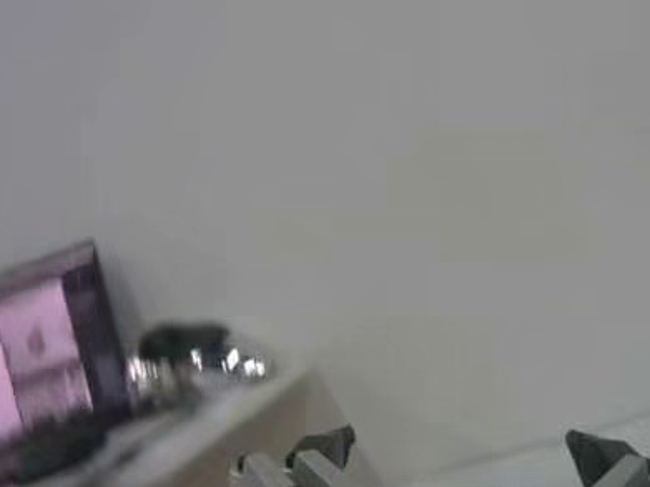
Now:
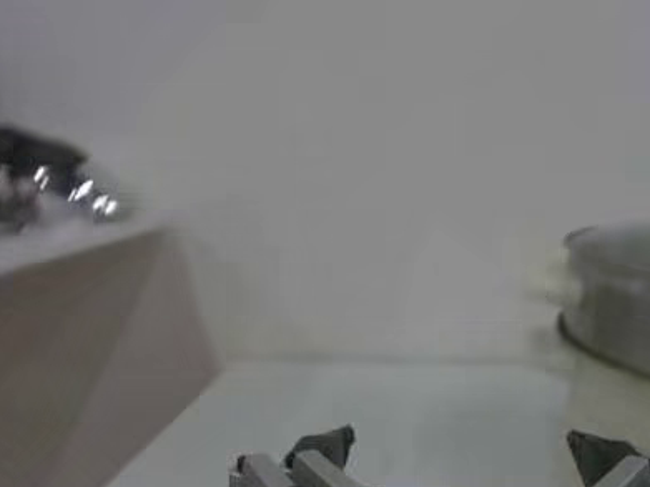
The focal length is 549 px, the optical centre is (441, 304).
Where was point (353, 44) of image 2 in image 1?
[432, 146]
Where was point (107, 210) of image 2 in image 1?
[258, 371]
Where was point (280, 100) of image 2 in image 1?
[380, 220]
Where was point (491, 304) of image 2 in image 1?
[649, 348]
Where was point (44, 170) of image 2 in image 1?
[196, 352]
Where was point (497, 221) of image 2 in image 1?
[627, 262]
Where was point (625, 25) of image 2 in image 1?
out of view
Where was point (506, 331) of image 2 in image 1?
out of view
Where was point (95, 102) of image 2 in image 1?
[224, 279]
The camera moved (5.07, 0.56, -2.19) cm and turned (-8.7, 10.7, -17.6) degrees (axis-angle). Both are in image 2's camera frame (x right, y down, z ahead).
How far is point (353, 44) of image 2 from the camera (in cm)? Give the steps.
In image 1: (432, 146)
Lens distortion: small
Without the rotation = (432, 146) rotated by (8.7, -10.7, 17.6) degrees = (392, 38)
Parallax in x = 392 − 353 = 39 px
Pixels from centre = 392 − 441 = -49 px
Depth = (focal length × move right − pixels from centre × move ahead) / parallax = (549 × 5.07 − (-49) × (-2.19)) / 39 = (2783.43 − 107.31) / 39 = 2676.12 / 39 = 68.6 cm
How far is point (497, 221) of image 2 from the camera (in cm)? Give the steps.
In image 1: (627, 262)
Lens distortion: small
Without the rotation = (627, 262) rotated by (8.7, -10.7, 17.6) degrees = (538, 223)
Parallax in x = 538 − 497 = 41 px
Pixels from centre = 538 − 441 = 97 px
Depth = (focal length × move right − pixels from centre × move ahead) / parallax = (549 × 5.07 − 97 × (-2.19)) / 41 = (2783.43 − (-212.43)) / 41 = 2995.86 / 41 = 73.1 cm
